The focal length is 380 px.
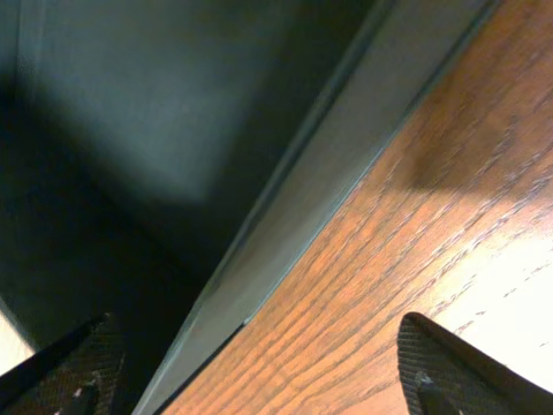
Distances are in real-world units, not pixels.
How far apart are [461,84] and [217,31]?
0.287 ft

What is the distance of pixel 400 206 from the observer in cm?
13.0

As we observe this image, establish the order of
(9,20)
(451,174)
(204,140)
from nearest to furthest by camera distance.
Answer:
(451,174)
(204,140)
(9,20)

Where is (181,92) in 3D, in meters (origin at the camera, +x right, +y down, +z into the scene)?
(-0.041, -0.049, 0.158)

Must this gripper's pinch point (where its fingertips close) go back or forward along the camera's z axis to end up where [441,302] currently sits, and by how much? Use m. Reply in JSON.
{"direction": "forward", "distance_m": 0.040}

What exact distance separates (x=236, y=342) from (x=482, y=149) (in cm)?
14.6

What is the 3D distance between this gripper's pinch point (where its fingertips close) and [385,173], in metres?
0.07

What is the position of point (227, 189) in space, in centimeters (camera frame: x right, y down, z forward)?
(-2.2, -0.8, 16.4)

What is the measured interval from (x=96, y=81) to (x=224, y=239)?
0.336ft

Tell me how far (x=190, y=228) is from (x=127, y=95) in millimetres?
71

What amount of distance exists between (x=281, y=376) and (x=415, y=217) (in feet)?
0.36

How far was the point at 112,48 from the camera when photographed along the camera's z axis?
0.17 m

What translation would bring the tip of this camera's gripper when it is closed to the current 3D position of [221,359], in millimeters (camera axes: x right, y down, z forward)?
(-25, 50, 112)

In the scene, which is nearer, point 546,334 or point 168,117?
point 546,334

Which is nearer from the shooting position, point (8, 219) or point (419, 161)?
point (419, 161)

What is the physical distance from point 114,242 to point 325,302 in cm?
10.7

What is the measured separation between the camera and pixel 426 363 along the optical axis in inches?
3.12

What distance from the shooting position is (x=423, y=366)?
0.266 ft

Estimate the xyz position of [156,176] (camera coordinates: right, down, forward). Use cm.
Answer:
(-6.0, -1.5, 18.2)

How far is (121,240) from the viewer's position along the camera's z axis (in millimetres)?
186

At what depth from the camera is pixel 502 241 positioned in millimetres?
118

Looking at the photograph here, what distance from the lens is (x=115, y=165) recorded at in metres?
0.19

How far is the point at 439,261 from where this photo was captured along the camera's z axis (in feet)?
0.43

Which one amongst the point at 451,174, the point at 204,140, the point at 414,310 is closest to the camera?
the point at 451,174

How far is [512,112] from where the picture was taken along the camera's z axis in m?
0.11

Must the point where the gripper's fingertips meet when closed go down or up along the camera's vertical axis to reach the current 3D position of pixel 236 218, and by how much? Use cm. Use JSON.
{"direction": "up", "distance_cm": 2.9}

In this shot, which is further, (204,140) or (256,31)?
(204,140)
